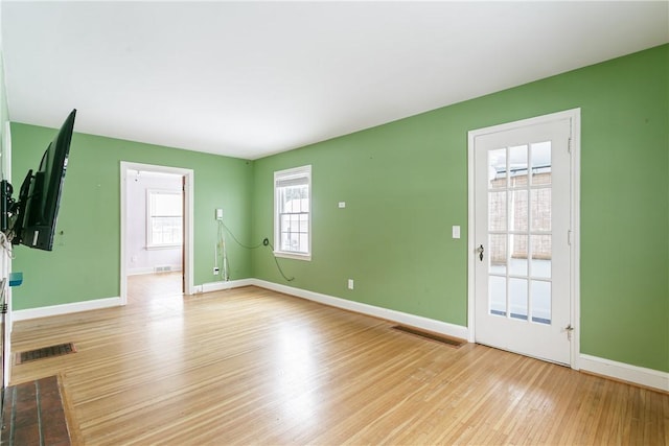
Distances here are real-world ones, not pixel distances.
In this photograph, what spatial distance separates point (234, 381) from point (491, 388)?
1995 millimetres

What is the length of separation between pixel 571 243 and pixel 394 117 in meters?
2.32

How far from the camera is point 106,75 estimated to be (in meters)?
2.82

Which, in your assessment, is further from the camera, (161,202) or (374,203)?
(161,202)

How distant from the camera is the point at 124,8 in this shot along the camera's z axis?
1960mm

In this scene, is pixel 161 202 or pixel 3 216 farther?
pixel 161 202

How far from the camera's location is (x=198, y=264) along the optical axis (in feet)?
18.8

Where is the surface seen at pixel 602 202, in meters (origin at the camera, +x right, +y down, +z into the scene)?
(2.18, -0.17, 2.61)

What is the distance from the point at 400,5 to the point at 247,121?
2607 mm

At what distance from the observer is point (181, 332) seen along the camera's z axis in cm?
369

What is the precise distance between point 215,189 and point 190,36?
3.97m

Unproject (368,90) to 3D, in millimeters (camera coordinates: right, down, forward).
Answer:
(335, -1310, 3168)

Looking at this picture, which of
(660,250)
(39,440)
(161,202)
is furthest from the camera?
(161,202)

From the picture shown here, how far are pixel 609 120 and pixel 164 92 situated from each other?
398cm

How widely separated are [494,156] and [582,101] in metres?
0.79

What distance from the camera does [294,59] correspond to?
8.34 feet

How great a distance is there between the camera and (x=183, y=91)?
3.16 meters

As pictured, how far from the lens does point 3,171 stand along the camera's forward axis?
2.82 metres

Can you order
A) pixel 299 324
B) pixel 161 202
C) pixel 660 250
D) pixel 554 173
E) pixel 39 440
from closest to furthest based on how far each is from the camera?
pixel 39 440 → pixel 660 250 → pixel 554 173 → pixel 299 324 → pixel 161 202

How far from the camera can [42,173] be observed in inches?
78.1

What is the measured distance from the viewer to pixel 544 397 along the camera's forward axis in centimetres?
232

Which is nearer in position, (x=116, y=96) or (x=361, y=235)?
(x=116, y=96)

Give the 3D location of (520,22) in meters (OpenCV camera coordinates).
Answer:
(1.22, -1.32, 2.11)
